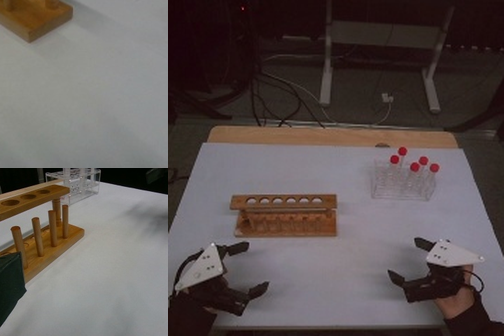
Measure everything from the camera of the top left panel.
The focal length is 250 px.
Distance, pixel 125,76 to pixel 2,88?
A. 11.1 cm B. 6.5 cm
A
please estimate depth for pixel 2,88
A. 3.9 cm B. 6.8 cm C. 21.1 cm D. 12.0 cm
C
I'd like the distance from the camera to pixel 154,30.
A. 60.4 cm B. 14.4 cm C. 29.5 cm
C
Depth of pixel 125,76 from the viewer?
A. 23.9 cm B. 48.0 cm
A
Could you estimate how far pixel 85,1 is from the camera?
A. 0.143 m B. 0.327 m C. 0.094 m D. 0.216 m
B
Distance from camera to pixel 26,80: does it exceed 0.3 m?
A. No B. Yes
A
